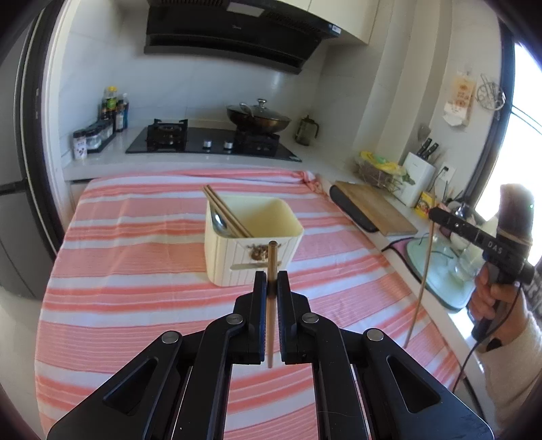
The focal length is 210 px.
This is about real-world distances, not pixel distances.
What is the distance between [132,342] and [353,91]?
50.49 inches

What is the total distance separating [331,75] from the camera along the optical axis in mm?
1011

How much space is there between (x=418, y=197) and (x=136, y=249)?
1.161m

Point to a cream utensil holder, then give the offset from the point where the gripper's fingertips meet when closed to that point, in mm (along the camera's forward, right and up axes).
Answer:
(256,238), offset (196, -19, 12)

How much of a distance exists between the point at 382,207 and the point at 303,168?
1.202ft

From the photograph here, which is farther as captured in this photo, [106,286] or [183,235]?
[183,235]

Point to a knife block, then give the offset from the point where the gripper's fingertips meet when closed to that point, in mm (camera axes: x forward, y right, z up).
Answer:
[418,183], offset (673, 719, 231)

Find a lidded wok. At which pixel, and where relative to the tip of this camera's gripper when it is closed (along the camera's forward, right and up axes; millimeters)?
[259,117], offset (673, -40, 486)

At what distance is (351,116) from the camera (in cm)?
92.9

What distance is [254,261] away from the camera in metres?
0.357

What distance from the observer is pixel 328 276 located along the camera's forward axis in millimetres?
468

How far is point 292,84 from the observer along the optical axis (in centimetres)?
110.8

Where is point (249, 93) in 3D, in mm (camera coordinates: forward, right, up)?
(1076, -120, 782)

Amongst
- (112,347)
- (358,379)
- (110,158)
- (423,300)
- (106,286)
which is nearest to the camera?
(358,379)

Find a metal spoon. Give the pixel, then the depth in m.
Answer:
[220, 222], 0.389 m

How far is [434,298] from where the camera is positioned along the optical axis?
15.40 inches

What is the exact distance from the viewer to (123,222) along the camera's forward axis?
0.430 meters

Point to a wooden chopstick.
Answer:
[271, 305]

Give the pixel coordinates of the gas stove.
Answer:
(210, 140)

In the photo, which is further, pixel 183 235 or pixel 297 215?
pixel 297 215

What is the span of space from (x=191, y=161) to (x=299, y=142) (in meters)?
0.830

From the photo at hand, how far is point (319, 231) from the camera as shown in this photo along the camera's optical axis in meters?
0.604

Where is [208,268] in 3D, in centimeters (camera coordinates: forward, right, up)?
(38.5, -11.7, -8.5)
